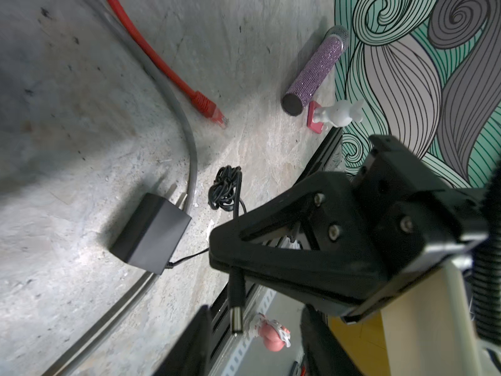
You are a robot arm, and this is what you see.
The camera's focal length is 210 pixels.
For the fingertips to be even with the glittery microphone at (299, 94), the arm must advance 27.1 cm.
Along where the gripper points, the separation between its tips and the black adapter cube is 6.0 cm.
The lateral offset of the black adapter cube from the gripper fingertips is 7.8 cm to the left.
Relative to the gripper, the glittery microphone is on the right.
